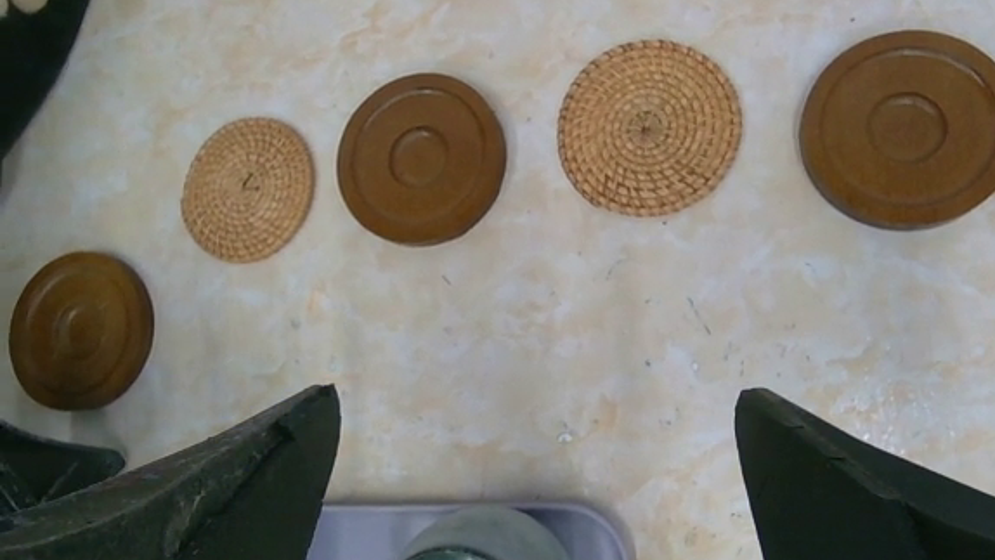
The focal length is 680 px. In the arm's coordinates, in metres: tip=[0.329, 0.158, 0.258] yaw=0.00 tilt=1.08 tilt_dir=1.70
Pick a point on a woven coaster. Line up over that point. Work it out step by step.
Woven coaster: pixel (649, 118)
Where the gripper would land: (642, 425)
Gap right in the picture: about 0.008 m
Gap up in the picture: about 0.176 m
Picture right, in the arm's axes = (cos(yaw), sin(yaw)) = (cos(0.00), sin(0.00)) = (1.000, 0.000)
Picture up, in the arm's axes = (-sin(yaw), cos(yaw)) = (0.000, 1.000)
Move = gap right * picture right + gap up * picture up = 0.008 * (1.000, 0.000) + 0.176 * (0.000, 1.000) = (0.008, 0.176) m
New position = tip + move = (0.329, 0.158) + (0.008, 0.176) = (0.337, 0.334) m
Distance to move = sqrt(0.008^2 + 0.176^2) = 0.176 m
Lined up before moving (within 0.02 m)? 0.176 >= 0.02, so no
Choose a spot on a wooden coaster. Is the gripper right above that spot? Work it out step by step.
Wooden coaster: pixel (910, 122)
Where the gripper would land: (642, 425)
Gap right in the picture: about 0.149 m
Gap up in the picture: about 0.160 m
Picture right, in the arm's axes = (cos(yaw), sin(yaw)) = (cos(0.00), sin(0.00)) = (1.000, 0.000)
Picture up, in the arm's axes = (-sin(yaw), cos(yaw)) = (0.000, 1.000)
Move = gap right * picture right + gap up * picture up = 0.149 * (1.000, 0.000) + 0.160 * (0.000, 1.000) = (0.149, 0.160) m
New position = tip + move = (0.329, 0.158) + (0.149, 0.160) = (0.478, 0.318) m
Distance to move = sqrt(0.149^2 + 0.160^2) = 0.219 m
Lined up (within 0.02 m)? 0.219 >= 0.02, so no
